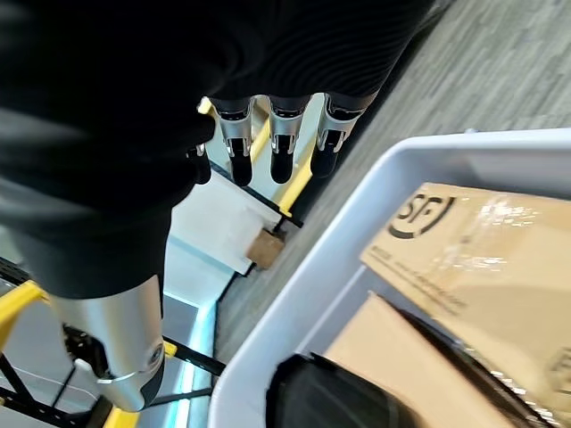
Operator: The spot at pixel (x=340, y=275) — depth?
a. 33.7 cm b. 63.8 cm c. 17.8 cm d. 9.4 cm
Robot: a.
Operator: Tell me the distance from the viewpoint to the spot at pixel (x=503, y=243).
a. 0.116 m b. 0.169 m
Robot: b.
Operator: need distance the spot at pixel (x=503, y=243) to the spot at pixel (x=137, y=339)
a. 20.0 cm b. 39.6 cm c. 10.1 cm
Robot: a.
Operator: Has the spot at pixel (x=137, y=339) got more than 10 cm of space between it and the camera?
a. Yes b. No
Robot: b.
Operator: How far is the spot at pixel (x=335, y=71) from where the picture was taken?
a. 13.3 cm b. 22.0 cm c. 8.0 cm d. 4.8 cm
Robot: c.
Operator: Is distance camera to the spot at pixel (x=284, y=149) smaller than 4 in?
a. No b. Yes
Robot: a.
